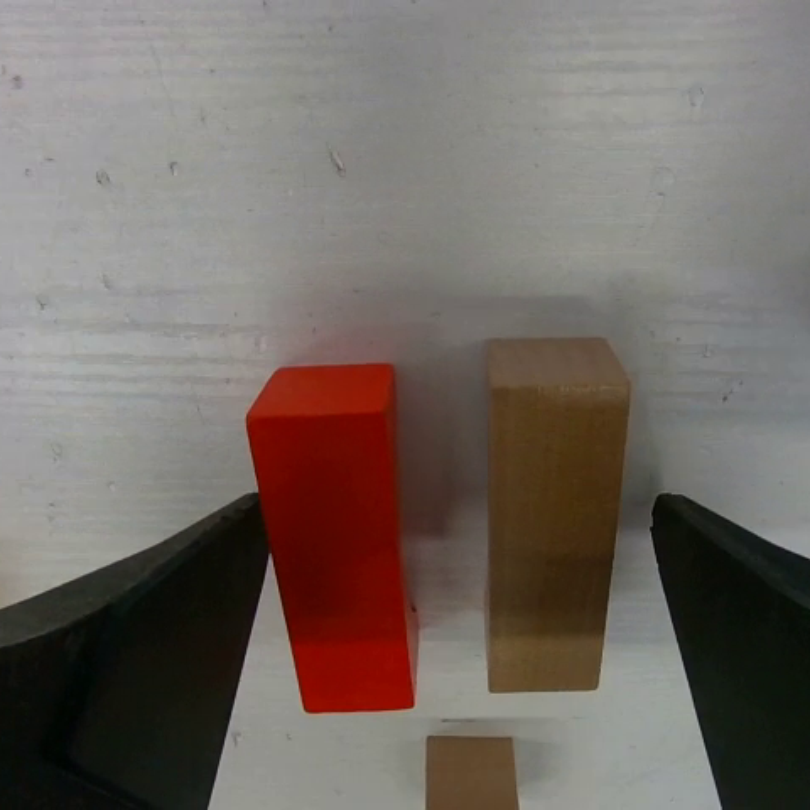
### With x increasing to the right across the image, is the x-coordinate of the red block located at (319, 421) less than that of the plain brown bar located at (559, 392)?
yes

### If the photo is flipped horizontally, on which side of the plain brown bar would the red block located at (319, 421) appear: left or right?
right

